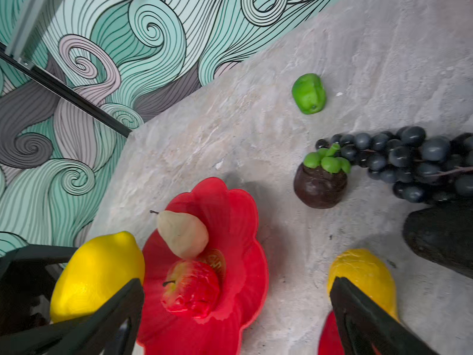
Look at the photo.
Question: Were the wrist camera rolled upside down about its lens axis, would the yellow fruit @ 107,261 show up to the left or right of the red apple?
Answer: right

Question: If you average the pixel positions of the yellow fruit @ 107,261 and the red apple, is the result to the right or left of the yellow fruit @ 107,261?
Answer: right

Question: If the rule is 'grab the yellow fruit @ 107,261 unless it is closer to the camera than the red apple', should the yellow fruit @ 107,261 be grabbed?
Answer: no

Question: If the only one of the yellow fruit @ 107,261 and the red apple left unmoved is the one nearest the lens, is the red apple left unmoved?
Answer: no

